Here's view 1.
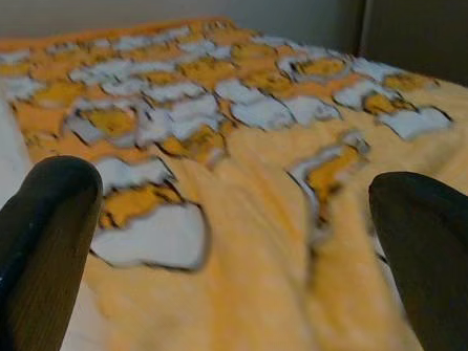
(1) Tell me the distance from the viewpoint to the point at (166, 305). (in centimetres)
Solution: 36.1
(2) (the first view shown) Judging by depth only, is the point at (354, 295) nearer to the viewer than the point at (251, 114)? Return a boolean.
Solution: true
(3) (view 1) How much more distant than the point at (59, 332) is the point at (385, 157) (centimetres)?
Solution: 51.0
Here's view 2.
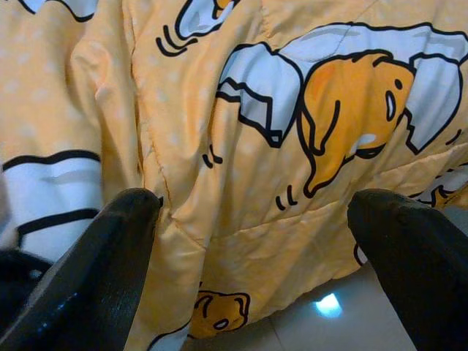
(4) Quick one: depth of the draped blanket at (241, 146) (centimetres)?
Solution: 27.7
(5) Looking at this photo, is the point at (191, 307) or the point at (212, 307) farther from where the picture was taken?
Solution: point at (212, 307)
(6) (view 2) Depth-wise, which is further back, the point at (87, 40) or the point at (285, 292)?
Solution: point at (285, 292)
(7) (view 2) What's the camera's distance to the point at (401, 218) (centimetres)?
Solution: 7.6
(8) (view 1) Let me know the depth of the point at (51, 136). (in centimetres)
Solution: 65.7
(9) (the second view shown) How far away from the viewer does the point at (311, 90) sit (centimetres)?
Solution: 30.5
